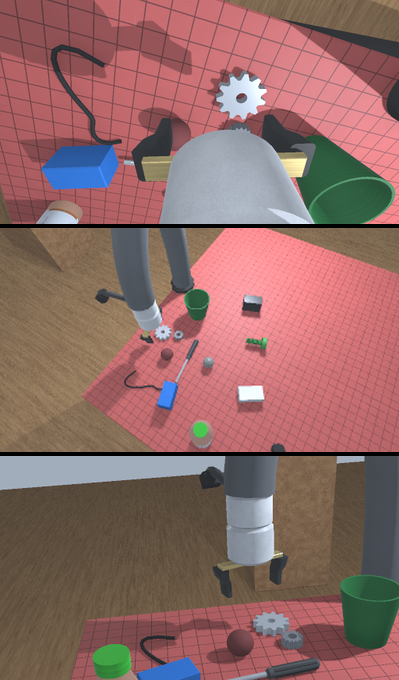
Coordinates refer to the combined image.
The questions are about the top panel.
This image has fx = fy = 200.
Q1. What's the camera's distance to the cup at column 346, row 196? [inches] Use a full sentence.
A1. From where the picture was taken, the cup at column 346, row 196 is about 9.7 in away.

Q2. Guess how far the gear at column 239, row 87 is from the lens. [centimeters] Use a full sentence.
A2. Looking through the camera, the gear at column 239, row 87 is about 22.1 cm away.

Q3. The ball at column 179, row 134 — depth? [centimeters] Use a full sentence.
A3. The depth of the ball at column 179, row 134 is 22.3 cm.

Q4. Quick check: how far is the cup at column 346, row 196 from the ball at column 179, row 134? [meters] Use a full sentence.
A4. Going straight from the cup at column 346, row 196 to the ball at column 179, row 134 covers 0.225 m.

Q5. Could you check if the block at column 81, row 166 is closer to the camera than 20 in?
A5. yes

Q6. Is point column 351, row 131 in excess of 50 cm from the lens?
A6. no

